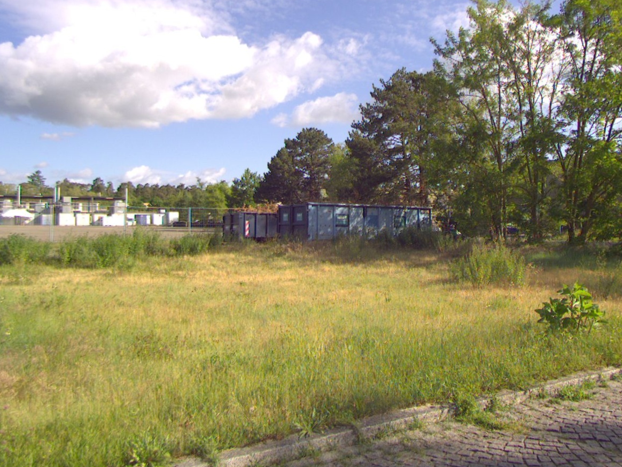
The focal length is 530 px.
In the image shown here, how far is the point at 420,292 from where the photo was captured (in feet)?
32.9

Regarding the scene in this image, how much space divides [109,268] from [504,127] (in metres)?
14.9

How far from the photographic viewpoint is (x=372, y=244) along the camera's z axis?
19229 millimetres

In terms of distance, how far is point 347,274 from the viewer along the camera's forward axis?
12.2 metres

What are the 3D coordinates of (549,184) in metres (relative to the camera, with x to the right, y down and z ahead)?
(9.32, -1.83, 20.14)

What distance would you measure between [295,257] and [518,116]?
10.6m

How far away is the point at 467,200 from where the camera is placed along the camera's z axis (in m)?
18.9

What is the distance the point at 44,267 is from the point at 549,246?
14.8m

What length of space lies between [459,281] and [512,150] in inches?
445

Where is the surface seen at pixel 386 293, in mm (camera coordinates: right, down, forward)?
(1362, 1034, 9508)

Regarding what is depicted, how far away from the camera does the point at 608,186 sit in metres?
16.7

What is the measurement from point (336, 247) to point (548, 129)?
25.8 ft

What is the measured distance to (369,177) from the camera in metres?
57.0

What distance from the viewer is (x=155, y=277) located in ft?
39.0

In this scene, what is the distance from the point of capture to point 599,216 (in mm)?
17026

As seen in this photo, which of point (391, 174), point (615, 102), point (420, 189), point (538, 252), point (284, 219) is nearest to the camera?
point (538, 252)

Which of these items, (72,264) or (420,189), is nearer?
(72,264)

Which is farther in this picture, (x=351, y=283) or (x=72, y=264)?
(x=72, y=264)

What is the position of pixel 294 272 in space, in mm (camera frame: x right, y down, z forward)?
(-407, 920, 13164)

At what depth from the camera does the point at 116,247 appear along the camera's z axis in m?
14.3

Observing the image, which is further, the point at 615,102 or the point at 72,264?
the point at 615,102

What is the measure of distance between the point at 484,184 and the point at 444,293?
9.85 metres

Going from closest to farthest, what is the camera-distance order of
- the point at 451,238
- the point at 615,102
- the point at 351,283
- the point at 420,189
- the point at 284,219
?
the point at 351,283 < the point at 615,102 < the point at 451,238 < the point at 284,219 < the point at 420,189
